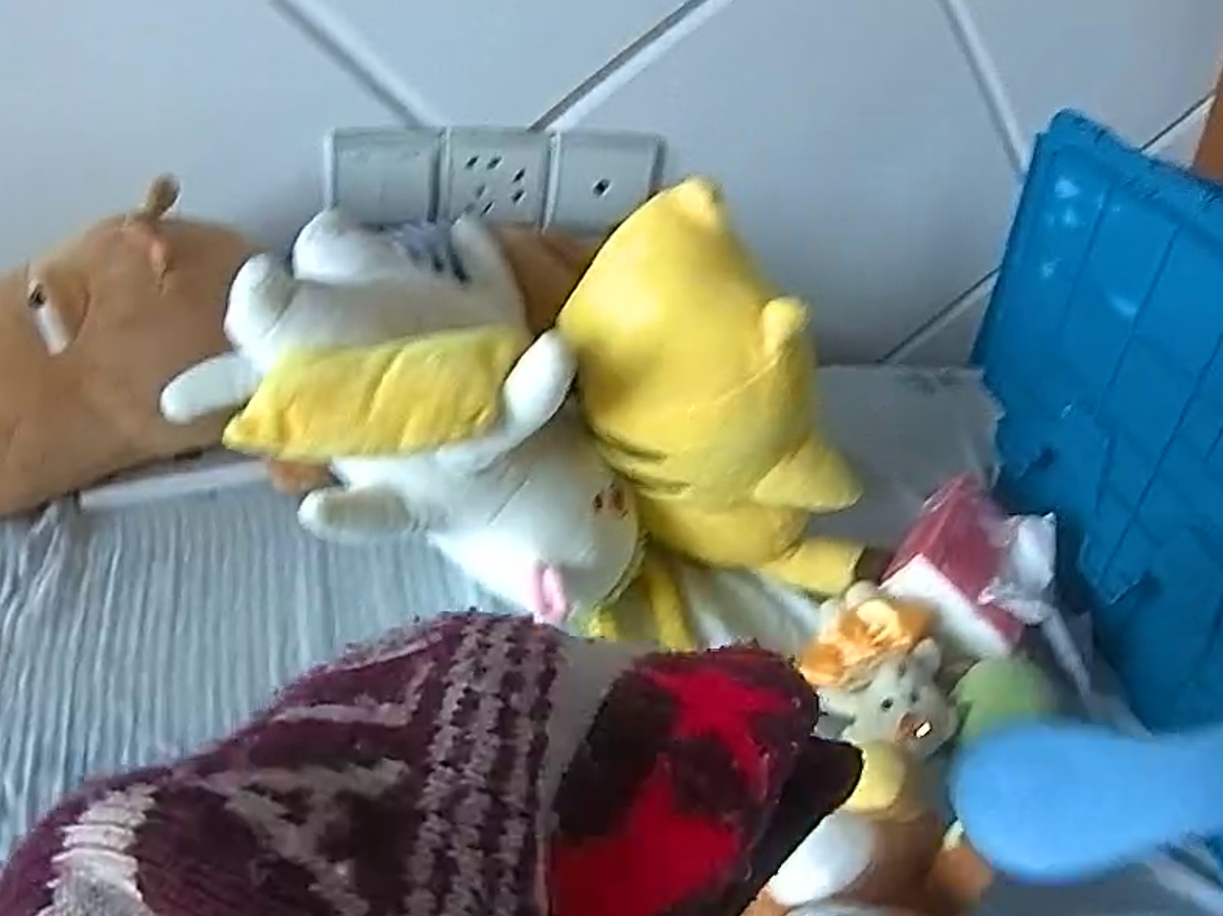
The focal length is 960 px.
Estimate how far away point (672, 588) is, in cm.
54.4
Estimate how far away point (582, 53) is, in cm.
61.8
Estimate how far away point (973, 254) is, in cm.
81.7
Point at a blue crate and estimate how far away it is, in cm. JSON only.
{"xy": [1169, 352], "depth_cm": 40.8}
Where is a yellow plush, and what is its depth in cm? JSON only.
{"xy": [693, 366], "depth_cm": 40.7}
